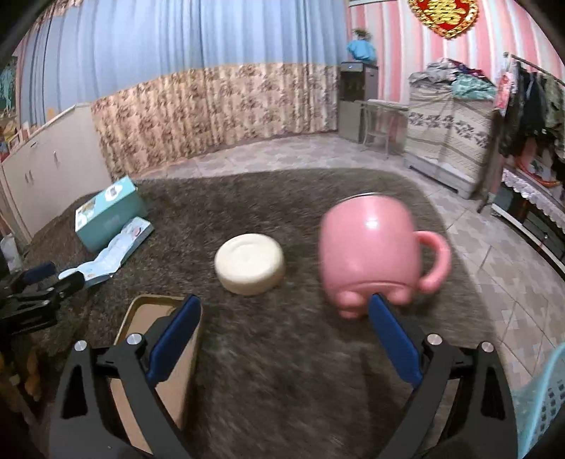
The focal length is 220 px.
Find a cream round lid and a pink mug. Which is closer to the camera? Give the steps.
Cream round lid: at (250, 268), depth ≈ 17.5 cm
Pink mug: at (374, 254), depth ≈ 12.5 cm
Comparison: 12.5 < 17.5
Closer: pink mug
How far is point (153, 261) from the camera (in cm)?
20.5
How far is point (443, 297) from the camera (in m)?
0.145
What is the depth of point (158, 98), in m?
1.552
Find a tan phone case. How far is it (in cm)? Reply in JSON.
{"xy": [179, 376], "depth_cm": 11.4}
